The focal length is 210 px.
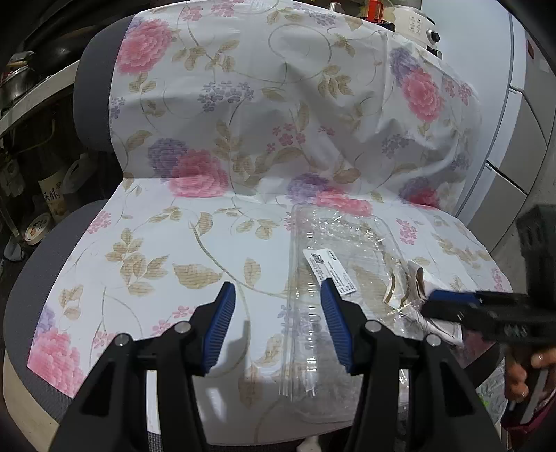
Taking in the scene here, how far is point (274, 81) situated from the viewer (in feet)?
0.790

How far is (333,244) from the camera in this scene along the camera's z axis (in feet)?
0.817

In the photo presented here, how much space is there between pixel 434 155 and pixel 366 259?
0.306 meters

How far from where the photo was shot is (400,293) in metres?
0.205

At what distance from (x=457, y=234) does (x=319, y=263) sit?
0.346m

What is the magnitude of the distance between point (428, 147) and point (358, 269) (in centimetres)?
31.5

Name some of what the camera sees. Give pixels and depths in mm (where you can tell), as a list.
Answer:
- clear plastic clamshell tray [334, 278]
- floral-covered chair seat [167, 257]: 216 mm

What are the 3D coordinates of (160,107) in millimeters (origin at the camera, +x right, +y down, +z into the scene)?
(-172, -186, 240)

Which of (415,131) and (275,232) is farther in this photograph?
(415,131)

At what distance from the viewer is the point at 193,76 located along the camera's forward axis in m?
0.223

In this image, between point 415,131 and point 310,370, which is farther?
point 415,131

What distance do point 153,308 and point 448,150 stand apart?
56.0 cm

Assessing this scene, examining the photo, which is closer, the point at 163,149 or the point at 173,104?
the point at 173,104

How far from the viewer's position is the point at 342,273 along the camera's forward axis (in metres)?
0.210

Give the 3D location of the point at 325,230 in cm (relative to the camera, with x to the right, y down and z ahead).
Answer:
(6.1, -0.5, 26.9)

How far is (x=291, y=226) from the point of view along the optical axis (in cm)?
26.8

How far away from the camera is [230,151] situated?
303mm

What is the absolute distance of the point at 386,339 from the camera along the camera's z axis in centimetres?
6.4
